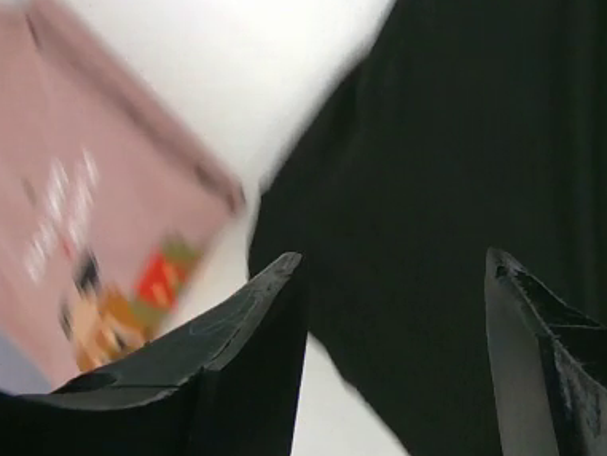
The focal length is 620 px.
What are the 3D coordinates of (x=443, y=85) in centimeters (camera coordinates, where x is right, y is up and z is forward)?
(6.6, 6.8, 28.6)

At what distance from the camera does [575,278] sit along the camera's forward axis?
283mm

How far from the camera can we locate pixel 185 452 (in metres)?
0.069

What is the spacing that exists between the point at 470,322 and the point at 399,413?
86 mm

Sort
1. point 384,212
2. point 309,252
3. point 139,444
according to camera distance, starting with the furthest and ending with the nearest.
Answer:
point 309,252 > point 384,212 > point 139,444

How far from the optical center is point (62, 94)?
1.354 ft

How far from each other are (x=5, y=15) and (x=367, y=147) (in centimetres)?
26.1

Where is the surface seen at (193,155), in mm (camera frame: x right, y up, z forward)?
(-66, 45, 393)

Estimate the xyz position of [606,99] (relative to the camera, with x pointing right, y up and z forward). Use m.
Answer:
(0.127, 0.054, 0.244)

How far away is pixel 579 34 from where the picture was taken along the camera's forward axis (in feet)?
0.788

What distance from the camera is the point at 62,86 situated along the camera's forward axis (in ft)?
1.342

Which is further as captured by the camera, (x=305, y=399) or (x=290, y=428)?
(x=305, y=399)

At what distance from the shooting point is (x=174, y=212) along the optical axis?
396 millimetres

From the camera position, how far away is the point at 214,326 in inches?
3.97

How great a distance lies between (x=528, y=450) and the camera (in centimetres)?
9.7

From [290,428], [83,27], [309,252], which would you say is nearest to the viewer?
[290,428]

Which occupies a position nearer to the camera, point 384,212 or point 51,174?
point 384,212

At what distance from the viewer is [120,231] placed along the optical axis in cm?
43.0

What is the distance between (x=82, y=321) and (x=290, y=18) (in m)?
0.278

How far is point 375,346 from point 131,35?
24.3 cm

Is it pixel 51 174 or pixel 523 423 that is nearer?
pixel 523 423

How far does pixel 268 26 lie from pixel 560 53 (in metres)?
0.159

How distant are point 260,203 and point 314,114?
7.2cm
